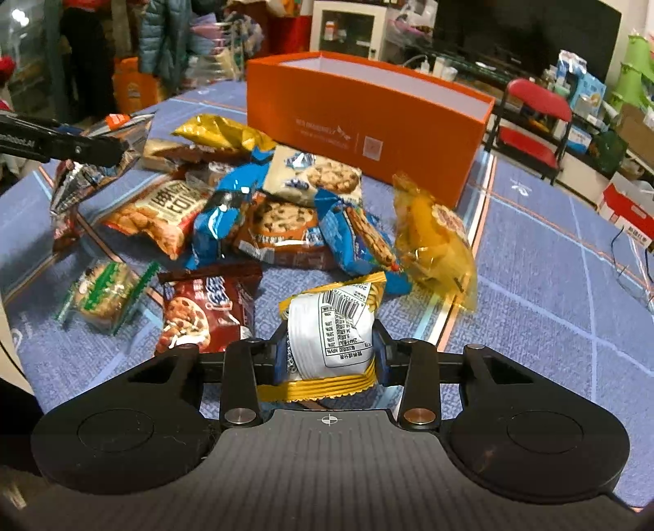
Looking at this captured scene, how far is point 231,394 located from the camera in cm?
6.8

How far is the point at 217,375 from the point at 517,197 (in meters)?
0.402

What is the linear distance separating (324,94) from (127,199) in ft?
0.775

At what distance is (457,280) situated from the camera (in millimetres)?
194

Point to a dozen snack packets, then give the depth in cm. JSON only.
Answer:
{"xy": [286, 221], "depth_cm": 22.5}

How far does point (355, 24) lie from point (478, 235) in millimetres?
1719

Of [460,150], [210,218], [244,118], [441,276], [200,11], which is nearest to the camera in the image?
[210,218]

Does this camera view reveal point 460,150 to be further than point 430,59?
No

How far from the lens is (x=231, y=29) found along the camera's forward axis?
3.630 feet

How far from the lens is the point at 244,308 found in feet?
0.557

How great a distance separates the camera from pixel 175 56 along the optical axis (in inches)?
42.05

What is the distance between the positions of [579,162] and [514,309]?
134.9cm

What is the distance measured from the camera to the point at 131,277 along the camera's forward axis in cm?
17.7

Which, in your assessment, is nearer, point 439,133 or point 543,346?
point 543,346

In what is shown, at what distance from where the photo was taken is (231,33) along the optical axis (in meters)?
1.120

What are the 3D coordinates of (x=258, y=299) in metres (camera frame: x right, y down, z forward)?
(-0.051, 0.028, 0.201)

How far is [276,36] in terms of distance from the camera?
4.815 ft

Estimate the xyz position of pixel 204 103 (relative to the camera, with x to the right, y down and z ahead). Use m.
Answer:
(-0.241, -0.286, 0.480)
